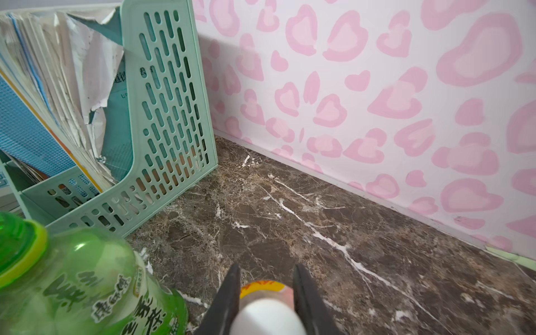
- If a robot correctly reported which side of the green bottle located at (77,284) the white cap located at (267,316) is on, what did it report, left or right?
- Right.
- If the green bottle located at (77,284) is to end up where the white cap located at (267,316) is now, must it go left or right in the camera view?
- Right.
- Does the green bottle located at (77,284) fall short of being as close to the camera as the white cap located at (267,316)?
- Yes.
- If a background remover erased everything farther away than the nearer of the green bottle located at (77,284) and the white cap located at (267,316), would the green bottle located at (77,284) be erased?
- Yes.
